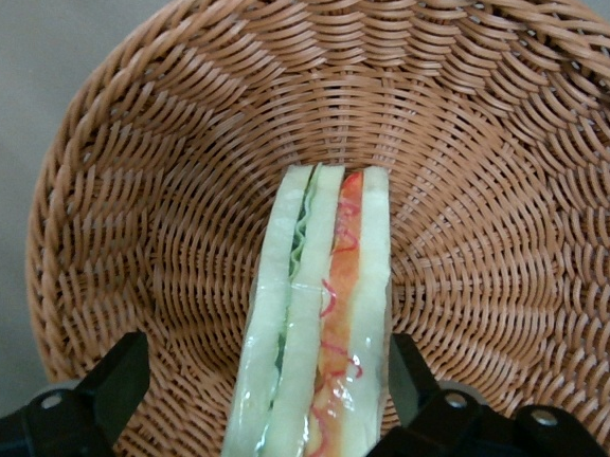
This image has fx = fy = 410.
- fingertips to the basket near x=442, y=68, forward component along the gripper's pointing direction only in millimetres? A rough figure will do. Reply in plain English.
- The approach depth from the fingertips to the basket is about 40mm.
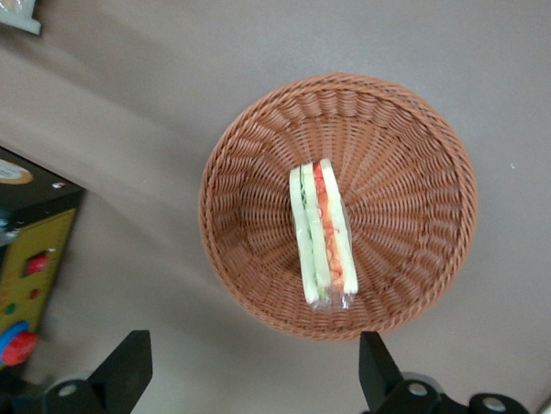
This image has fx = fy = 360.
- fingertips to the basket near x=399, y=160, forward component along the gripper's pointing direction only in millimetres? A rough figure will do. Reply in plain English.
- The approach depth from the fingertips to the basket is about 250mm.
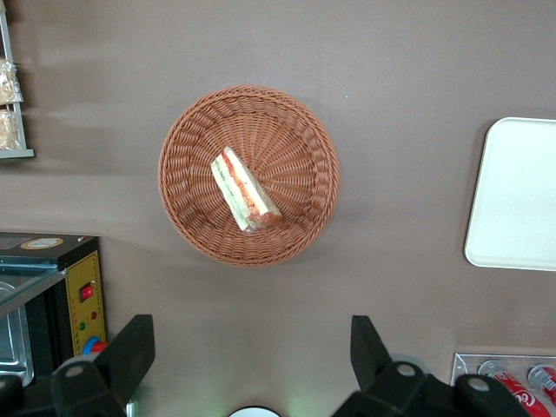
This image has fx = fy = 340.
- fingertips to the sandwich, forward component along the gripper's pointing direction only in millimetres? A rough figure will do. Reply in plain English.
- The approach depth from the fingertips to the sandwich is about 325mm.
